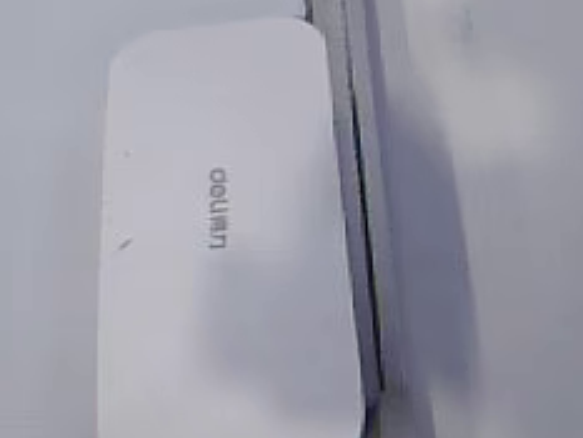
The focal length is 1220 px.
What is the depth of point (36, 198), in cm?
34.9
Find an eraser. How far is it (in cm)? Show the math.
Position in the image: (236, 264)
Edge pixels: (98, 275), (347, 250)
Span in pixels = √((347 − 98)² + (275 − 250)²) = 250 px
Real span ≈ 6.1 cm
Distance from the camera = focal length × real span ÷ span in pixels = 1220 × 6.1 ÷ 250 = 29.8 cm
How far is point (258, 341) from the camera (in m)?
0.28
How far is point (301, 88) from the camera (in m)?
0.33
